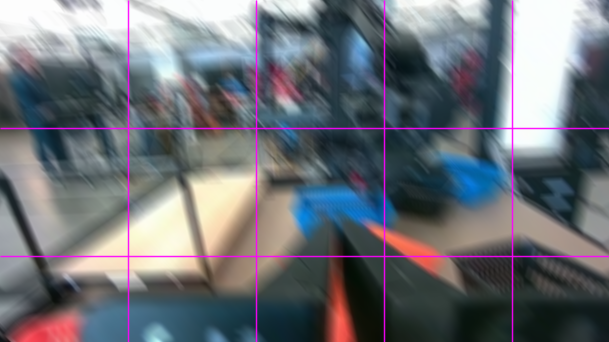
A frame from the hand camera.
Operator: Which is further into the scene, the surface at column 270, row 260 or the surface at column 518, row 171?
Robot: the surface at column 518, row 171
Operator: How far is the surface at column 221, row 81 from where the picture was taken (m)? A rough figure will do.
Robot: approx. 3.91 meters
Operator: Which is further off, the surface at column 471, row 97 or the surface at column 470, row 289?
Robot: the surface at column 471, row 97
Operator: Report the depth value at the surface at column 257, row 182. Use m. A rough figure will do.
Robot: approx. 0.72 meters
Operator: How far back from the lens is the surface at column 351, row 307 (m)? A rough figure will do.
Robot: approx. 0.08 meters
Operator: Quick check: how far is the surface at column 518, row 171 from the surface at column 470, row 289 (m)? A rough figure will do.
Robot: approx. 0.48 meters
